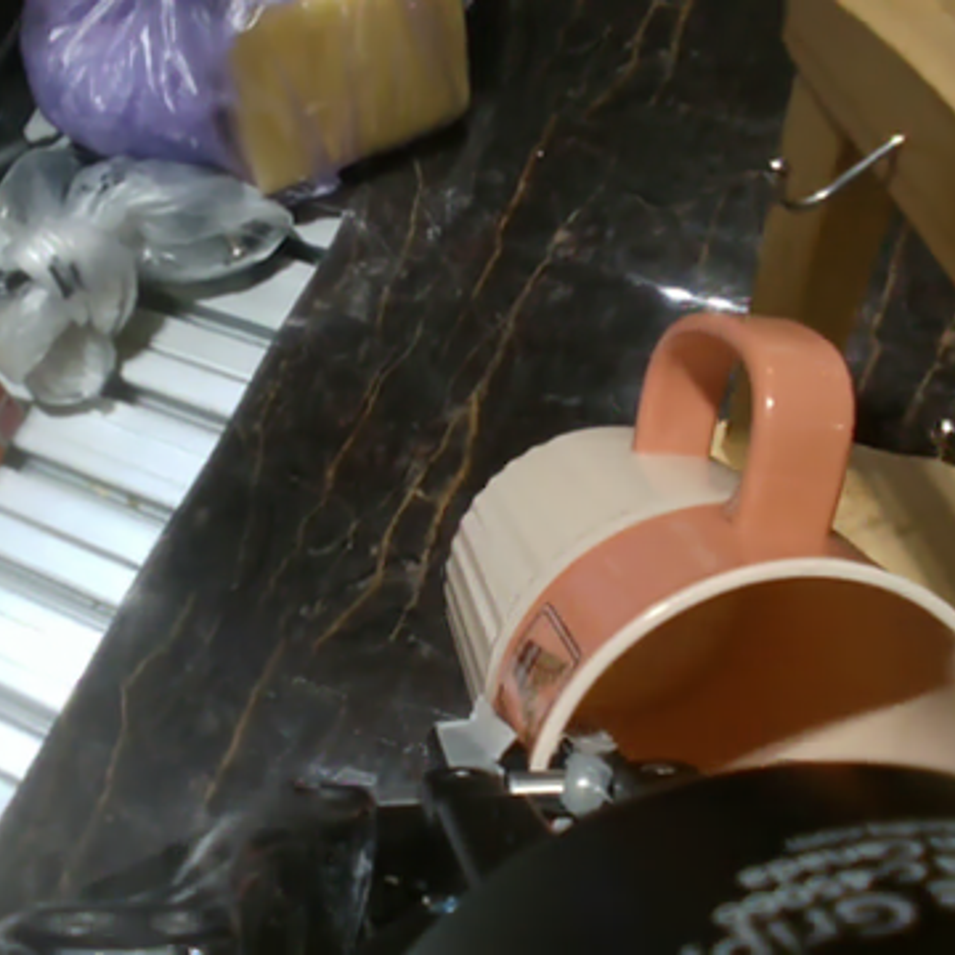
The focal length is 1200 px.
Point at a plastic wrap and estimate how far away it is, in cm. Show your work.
Location: (261, 88)
Edges: (35, 96), (468, 96)
Apparent size = 468 - 35 = 433 px
True size ≈ 18.2 cm
Depth = focal length × true size / apparent size = 1200 × 18.2 / 433 = 50.4 cm
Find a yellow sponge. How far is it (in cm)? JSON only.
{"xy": [351, 75], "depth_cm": 47.6}
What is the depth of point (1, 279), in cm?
46.4
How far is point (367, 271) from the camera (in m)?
0.503
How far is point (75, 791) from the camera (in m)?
0.426
